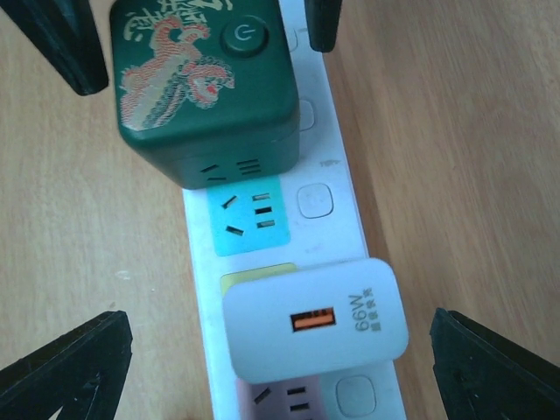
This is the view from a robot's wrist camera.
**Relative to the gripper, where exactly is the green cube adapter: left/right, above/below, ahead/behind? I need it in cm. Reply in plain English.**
In gripper coordinates, the offset from the fingertips to the green cube adapter is 2 cm left, 6 cm up and 4 cm forward.

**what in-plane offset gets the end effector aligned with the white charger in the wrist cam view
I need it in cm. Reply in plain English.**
Lining up the fingers on the white charger means moving them 1 cm right and 0 cm up.

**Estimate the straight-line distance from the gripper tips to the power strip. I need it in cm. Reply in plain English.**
The straight-line distance between the gripper tips and the power strip is 7 cm.

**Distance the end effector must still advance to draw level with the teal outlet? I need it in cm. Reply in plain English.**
The forward distance from the fingertips along the gripper's pointing direction to the teal outlet is 7 cm.

